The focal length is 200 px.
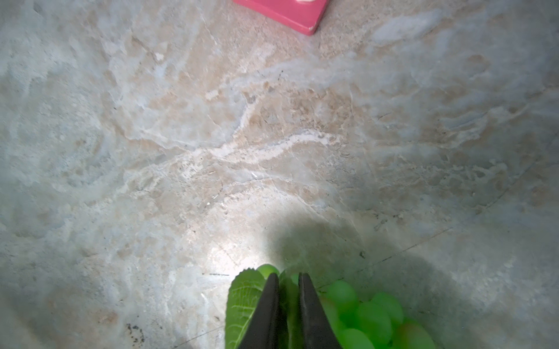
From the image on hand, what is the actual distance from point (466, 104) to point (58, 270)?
355 mm

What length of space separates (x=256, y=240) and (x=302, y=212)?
40 mm

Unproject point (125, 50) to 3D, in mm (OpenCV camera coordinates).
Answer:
(-132, -92, 159)

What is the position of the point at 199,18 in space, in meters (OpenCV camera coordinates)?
(-0.065, -0.105, 0.143)

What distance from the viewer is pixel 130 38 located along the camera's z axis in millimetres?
157

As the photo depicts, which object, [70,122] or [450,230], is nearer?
[450,230]

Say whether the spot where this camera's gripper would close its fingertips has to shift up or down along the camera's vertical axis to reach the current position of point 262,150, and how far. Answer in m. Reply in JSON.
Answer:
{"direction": "up", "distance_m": 0.064}

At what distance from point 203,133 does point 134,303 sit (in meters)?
0.155

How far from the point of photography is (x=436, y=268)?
0.390 feet

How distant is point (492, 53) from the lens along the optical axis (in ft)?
0.352

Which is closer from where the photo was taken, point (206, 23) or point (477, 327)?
point (477, 327)

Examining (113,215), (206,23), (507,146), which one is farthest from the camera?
(113,215)

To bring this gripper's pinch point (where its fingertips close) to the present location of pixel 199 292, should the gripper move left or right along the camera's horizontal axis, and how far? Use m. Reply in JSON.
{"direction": "left", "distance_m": 0.069}

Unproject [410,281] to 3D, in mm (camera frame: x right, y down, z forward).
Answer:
(76, 64, 123)

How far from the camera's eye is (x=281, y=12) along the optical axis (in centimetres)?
11.9

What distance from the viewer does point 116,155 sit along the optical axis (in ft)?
0.547

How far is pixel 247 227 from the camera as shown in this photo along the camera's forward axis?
0.474ft

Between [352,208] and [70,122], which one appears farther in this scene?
[70,122]

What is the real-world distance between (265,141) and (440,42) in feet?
0.383

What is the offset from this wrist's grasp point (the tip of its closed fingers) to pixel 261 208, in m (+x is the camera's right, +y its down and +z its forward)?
(-0.017, -0.026, 0.047)

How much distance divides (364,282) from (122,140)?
0.702ft

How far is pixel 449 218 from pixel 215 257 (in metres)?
0.160

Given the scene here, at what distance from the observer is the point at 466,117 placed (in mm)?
112

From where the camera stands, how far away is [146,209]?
16.3 centimetres

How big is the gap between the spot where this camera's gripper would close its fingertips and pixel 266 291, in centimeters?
1.8

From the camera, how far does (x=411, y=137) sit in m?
0.118

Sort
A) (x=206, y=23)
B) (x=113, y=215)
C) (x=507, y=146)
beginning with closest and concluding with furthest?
(x=507, y=146) → (x=206, y=23) → (x=113, y=215)
